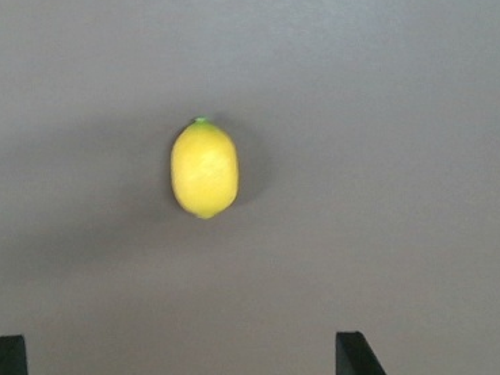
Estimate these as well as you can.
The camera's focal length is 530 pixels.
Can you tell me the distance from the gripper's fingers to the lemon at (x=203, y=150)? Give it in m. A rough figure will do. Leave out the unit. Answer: 0.31
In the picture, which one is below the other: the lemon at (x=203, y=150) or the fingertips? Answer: the fingertips
